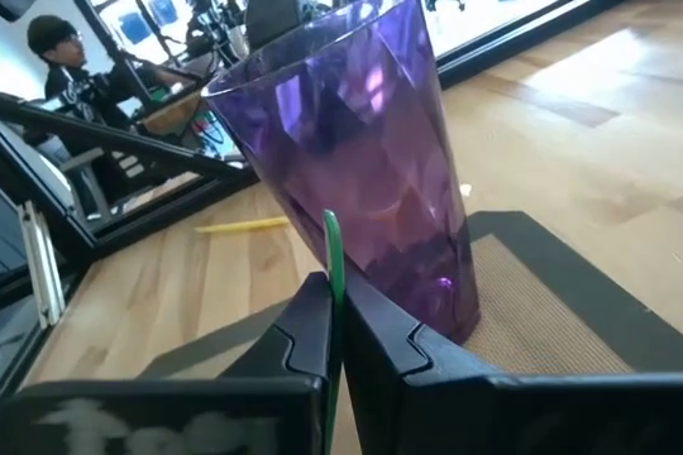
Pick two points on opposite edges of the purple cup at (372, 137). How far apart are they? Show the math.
Actual span ≈ 15.2 cm
Edge pixels: (296, 27), (476, 288)
Span in pixels = √((476 - 296)² + (288 - 27)²) = 317 px
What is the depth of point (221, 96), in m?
0.14
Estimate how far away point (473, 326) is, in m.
0.21
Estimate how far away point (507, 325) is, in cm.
20.1
